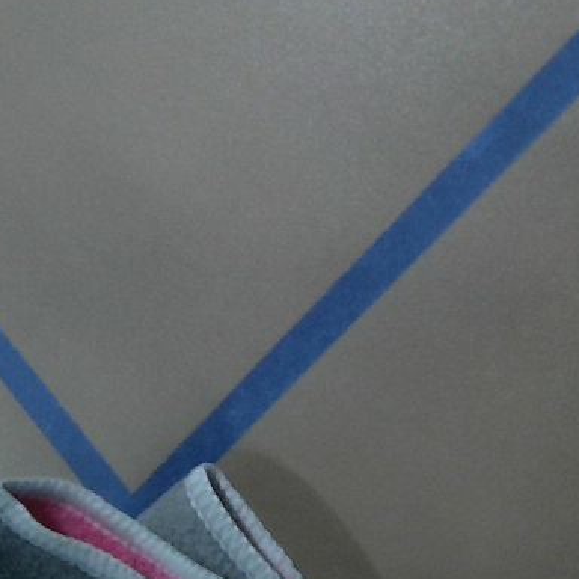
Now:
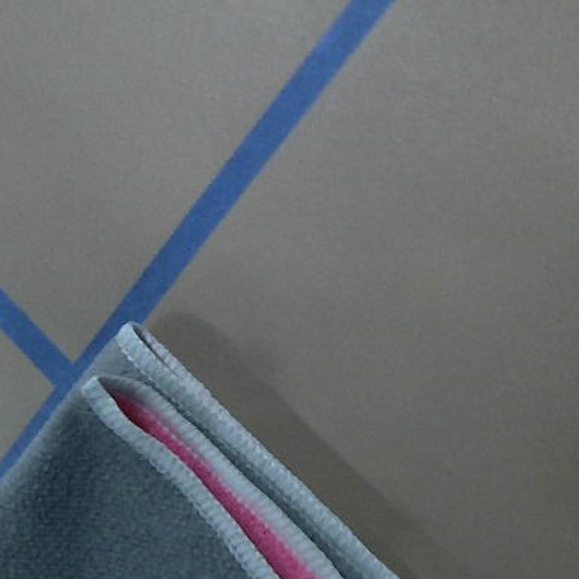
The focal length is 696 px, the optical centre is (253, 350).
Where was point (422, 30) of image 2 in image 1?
out of view
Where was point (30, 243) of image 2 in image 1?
[89, 343]
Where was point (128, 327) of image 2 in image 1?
[201, 472]
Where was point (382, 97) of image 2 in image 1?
[549, 222]
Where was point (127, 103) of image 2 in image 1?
[218, 190]
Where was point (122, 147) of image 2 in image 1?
[209, 242]
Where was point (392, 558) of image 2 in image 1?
out of view
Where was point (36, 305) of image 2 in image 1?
[91, 417]
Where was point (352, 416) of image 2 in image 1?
out of view
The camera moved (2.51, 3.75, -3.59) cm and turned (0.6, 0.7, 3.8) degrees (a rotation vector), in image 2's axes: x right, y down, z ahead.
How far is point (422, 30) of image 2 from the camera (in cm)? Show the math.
Same point in image 1: out of view, so can't triangulate
Depth ≈ 18.1 cm
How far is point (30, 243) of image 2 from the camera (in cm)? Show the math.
Same point in image 1: (89, 343)
Lens distortion: small
With the camera's turn undone = (89, 343) rotated by (-0.6, -0.7, -3.8) degrees = (80, 361)
Shift in y = 361 − 243 = 118 px
Pixels from centre = 361 − 350 = 11 px
Depth = (focal length × move down − pixels from centre × move ahead) / shift = (696 × 3.75 − 11 × (-3.59)) / 118 = (2610 − (-39.49)) / 118 = 2649.49 / 118 = 22.5 cm
